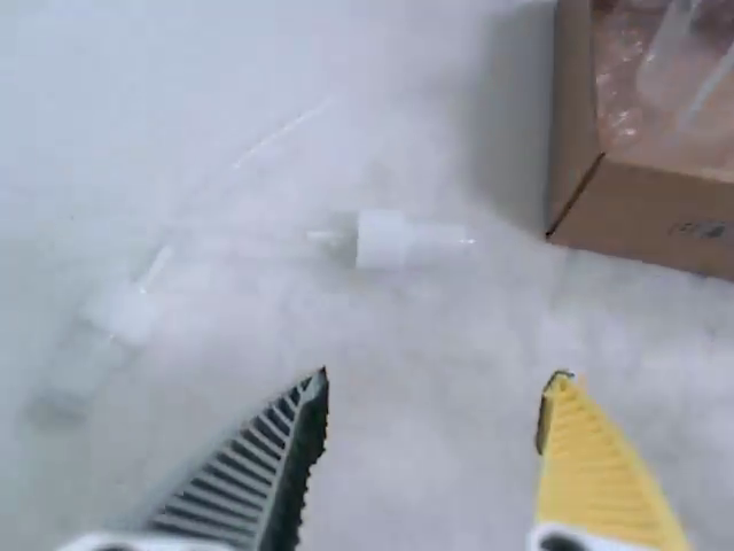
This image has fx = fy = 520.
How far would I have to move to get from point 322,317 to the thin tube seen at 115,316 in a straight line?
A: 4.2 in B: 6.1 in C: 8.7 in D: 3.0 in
D

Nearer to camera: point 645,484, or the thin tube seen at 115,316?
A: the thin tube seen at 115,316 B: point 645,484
B

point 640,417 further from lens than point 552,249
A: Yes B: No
B

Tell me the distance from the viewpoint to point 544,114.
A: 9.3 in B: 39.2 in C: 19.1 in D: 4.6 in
A

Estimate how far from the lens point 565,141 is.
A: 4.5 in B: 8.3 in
B

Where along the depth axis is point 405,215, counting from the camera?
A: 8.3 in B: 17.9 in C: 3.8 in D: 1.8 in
A

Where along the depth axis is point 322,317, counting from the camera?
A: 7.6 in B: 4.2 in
A

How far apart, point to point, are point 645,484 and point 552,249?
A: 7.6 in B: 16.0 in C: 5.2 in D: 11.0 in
C

